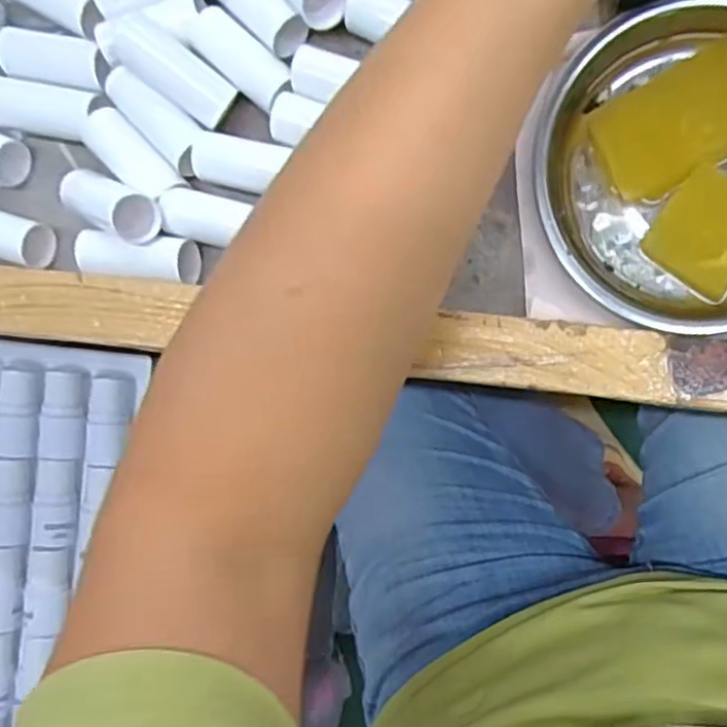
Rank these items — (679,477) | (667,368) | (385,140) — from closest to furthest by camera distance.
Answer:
(385,140)
(667,368)
(679,477)

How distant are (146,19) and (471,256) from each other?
16.4cm

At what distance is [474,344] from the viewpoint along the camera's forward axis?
281 mm

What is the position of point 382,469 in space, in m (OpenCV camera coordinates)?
(0.015, 0.074, 0.476)

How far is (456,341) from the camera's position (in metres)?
0.285

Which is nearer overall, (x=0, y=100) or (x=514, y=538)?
(x=0, y=100)

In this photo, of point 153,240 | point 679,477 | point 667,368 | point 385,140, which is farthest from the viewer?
point 679,477

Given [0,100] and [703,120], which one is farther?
[0,100]

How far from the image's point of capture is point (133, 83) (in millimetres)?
336

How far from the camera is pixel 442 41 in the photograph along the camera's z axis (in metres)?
0.204

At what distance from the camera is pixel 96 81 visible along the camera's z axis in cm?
34.1

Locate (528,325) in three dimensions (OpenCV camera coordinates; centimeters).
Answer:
(6.8, -1.5, 27.8)

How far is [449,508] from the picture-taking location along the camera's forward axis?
45.1cm

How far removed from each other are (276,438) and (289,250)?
55 millimetres

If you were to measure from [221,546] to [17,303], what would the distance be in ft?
0.578

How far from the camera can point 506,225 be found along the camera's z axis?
0.305m

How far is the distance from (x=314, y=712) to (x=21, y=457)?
0.497 metres

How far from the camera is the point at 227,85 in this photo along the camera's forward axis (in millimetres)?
330

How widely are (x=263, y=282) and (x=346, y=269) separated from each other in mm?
24

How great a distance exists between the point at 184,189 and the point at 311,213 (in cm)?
13.5

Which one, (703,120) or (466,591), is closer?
(703,120)

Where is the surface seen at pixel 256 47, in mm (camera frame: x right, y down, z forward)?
(-41, -131, 327)

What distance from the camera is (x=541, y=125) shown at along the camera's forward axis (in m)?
0.290
